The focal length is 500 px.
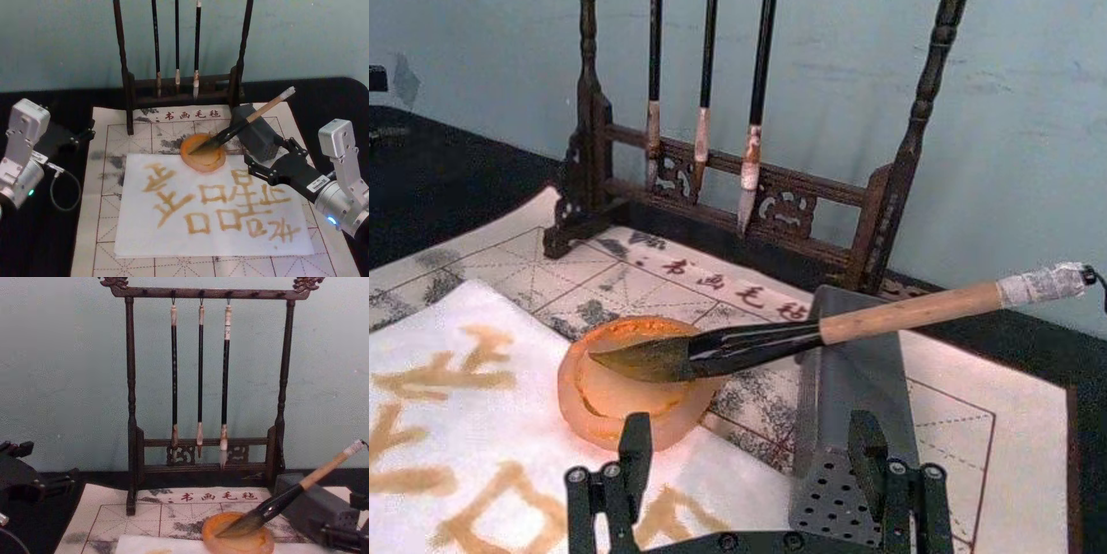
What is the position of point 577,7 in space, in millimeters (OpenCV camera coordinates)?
(-171, -287, 521)

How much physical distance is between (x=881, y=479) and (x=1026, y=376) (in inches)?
10.20

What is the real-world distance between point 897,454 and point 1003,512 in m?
0.105

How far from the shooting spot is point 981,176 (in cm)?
39.9

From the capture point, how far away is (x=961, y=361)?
0.355 metres

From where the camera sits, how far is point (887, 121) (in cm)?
41.7

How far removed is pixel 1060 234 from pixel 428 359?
455mm

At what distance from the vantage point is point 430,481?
23.7 centimetres

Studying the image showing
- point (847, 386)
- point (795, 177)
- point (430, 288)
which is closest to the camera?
point (847, 386)

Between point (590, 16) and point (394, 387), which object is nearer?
point (394, 387)

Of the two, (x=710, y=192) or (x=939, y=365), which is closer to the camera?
(x=939, y=365)

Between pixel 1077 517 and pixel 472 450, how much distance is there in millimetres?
307

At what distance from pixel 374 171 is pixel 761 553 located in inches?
25.43

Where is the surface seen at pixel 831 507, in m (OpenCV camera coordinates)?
(0.039, 0.097, 0.213)

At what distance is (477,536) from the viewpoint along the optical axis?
21.7cm

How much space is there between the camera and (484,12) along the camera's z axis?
0.591 m

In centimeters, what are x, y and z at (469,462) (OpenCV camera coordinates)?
(-13.4, 9.3, 24.7)

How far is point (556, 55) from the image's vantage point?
22.21 inches

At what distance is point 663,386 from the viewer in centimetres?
28.5

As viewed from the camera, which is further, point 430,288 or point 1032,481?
point 430,288

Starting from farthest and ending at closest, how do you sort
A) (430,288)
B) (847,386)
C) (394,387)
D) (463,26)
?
1. (463,26)
2. (430,288)
3. (394,387)
4. (847,386)

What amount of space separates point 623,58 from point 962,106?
0.338 m

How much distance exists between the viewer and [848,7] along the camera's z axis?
1.292 ft
